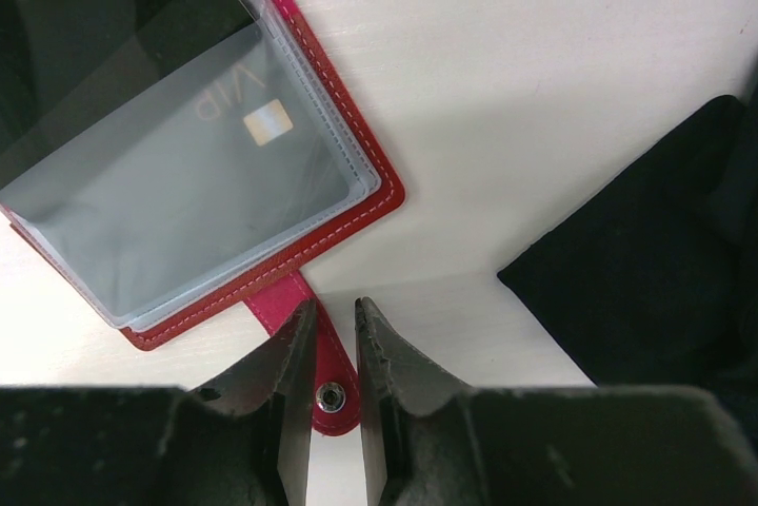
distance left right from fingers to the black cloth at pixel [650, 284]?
9.8 centimetres right
